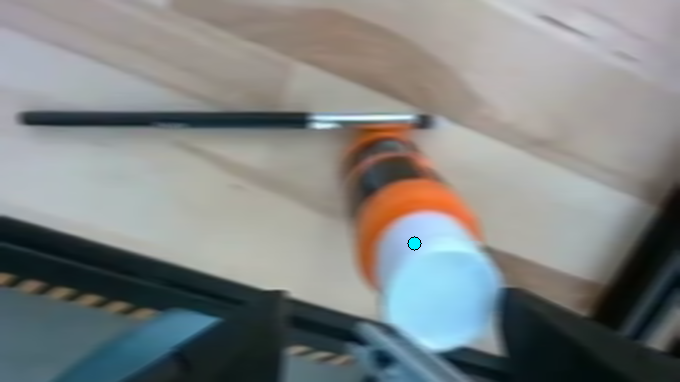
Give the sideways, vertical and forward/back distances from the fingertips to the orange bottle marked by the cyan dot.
Right 0.2 centimeters, up 1.6 centimeters, forward 0.4 centimeters
